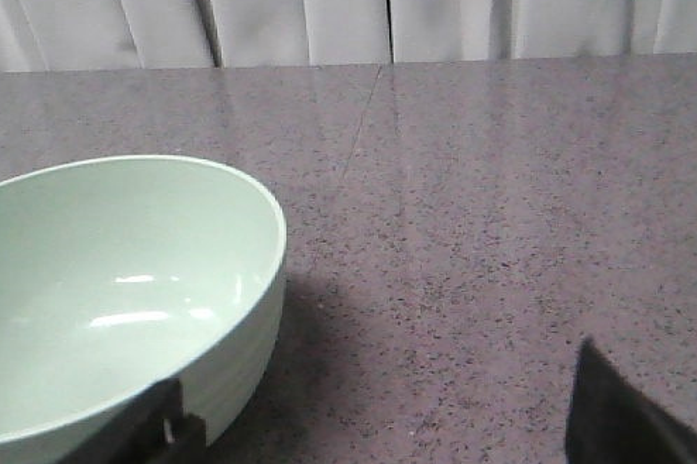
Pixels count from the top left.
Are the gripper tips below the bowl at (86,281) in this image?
yes
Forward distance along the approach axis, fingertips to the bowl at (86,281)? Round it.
about 10 inches
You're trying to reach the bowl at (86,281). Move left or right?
left
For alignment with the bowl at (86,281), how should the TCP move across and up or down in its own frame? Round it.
left by 6 inches / down by 4 inches
